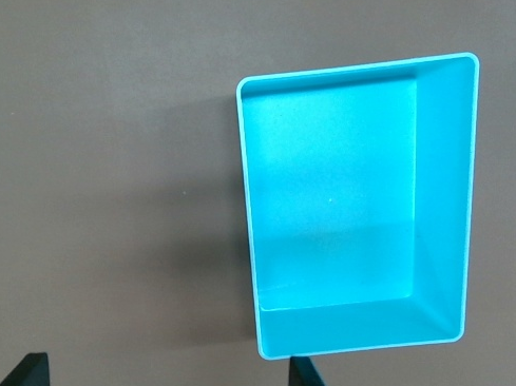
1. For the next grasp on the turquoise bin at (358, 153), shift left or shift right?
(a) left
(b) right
(b)
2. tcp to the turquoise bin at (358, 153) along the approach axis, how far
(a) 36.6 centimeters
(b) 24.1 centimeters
(a)
